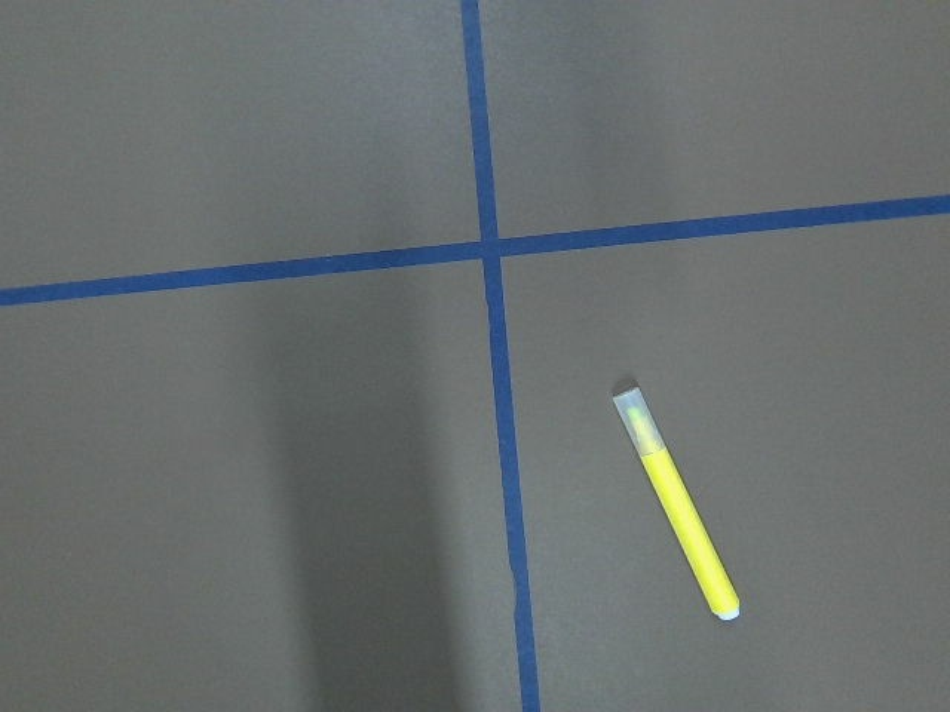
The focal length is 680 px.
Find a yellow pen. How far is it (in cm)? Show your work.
Position in the image: (707, 567)
Edge pixels: (624, 392), (731, 618)
Apparent span = √((731 - 624)² + (618 - 392)²) = 250 px
Actual span ≈ 13.5 cm
Distance = focal length · actual span / apparent span = 680 · 13.5 / 250 = 36.7 cm
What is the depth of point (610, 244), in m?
0.39
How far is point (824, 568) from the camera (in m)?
0.38
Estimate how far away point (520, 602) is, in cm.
38.9
